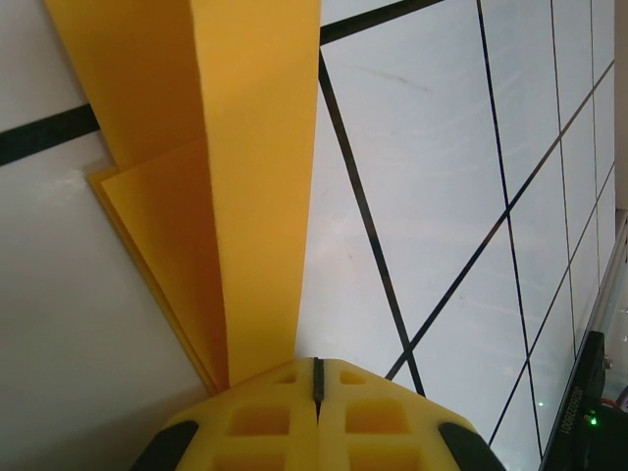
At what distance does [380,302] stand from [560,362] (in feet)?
0.832

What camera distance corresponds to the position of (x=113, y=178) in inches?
2.42

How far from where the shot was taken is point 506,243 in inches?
7.53

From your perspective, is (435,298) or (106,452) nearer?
(106,452)

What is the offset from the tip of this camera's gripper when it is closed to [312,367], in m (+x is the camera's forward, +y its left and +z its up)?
(-0.009, 0.001, 0.006)

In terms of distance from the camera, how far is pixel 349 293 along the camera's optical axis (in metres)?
0.108

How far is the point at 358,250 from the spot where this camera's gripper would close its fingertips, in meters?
0.036

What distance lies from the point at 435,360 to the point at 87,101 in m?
0.137

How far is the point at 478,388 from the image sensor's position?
0.589 feet

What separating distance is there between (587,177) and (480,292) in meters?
0.217

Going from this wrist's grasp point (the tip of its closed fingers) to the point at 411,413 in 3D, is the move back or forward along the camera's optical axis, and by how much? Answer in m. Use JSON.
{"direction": "back", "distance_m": 0.028}

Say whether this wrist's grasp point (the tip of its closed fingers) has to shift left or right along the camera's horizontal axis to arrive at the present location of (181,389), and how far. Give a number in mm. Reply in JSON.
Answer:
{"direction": "left", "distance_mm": 27}

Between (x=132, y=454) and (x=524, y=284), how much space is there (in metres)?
0.211

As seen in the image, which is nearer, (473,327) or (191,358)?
(191,358)

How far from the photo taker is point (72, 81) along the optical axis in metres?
0.058

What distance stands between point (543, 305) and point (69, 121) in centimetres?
27.0

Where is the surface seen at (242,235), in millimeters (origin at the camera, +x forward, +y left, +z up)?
(74, 13, 0)

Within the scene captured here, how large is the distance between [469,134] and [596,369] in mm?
319

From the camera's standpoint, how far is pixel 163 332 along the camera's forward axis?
0.233 ft

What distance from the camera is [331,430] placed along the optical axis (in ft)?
0.200

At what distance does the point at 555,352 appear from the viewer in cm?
28.0

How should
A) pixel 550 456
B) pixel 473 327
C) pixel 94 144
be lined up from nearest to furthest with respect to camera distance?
pixel 94 144 < pixel 473 327 < pixel 550 456

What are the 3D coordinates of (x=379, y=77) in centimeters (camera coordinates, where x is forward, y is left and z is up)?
(11.0, -1.9, 4.6)

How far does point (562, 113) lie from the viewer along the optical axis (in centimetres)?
24.7

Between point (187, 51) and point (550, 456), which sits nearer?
point (187, 51)

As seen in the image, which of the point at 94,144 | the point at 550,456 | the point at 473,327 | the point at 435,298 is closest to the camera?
the point at 94,144

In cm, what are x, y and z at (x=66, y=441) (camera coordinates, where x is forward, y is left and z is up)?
(6.1, 3.9, -3.2)
